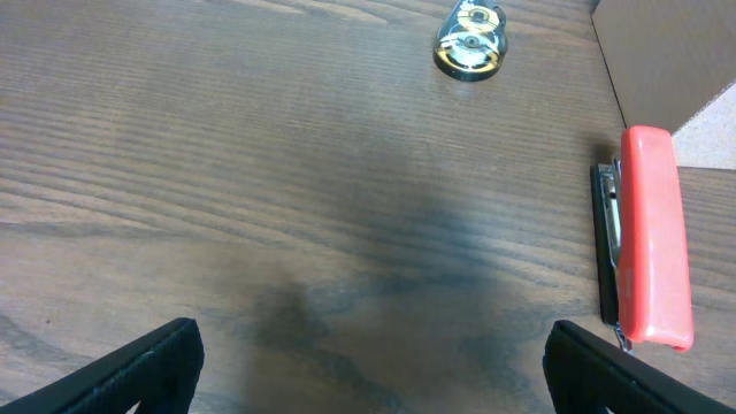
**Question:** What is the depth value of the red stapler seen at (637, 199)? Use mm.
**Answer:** 164 millimeters

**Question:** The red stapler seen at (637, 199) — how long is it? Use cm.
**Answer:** 9.8 centimeters

